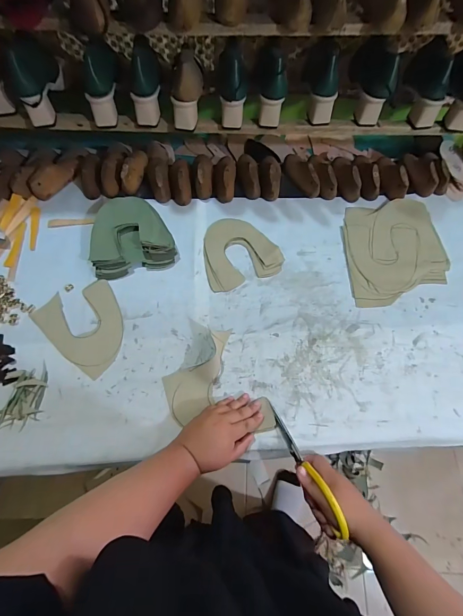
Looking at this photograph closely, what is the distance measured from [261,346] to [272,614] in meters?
0.41

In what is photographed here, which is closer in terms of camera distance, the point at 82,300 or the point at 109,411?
the point at 109,411

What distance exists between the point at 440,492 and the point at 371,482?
0.26 m

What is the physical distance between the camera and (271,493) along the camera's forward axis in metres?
1.18

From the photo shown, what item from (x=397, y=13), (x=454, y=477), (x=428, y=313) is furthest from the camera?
(x=454, y=477)

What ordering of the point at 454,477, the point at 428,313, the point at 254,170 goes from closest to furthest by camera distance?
the point at 428,313
the point at 254,170
the point at 454,477

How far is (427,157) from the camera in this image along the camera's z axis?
820mm

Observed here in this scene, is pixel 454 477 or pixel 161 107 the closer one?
pixel 161 107

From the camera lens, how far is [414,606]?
37.6cm

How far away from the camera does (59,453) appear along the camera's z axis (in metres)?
0.53

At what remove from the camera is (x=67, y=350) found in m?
0.61

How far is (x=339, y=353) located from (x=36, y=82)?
81.2 cm

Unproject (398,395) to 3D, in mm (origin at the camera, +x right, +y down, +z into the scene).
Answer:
(307, 161, 585)

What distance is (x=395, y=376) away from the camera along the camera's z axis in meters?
0.60

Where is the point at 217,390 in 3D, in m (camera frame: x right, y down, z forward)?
(-0.026, 0.152, 0.583)

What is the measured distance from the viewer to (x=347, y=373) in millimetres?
603

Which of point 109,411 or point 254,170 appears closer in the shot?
point 109,411

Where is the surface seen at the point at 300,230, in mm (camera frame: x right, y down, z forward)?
(161, -180, 744)

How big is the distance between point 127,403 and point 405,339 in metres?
0.55

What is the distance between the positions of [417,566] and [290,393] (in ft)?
0.91

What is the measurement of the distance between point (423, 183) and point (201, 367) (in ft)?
2.32

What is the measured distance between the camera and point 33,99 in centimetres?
65.6

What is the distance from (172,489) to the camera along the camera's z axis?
1.449ft
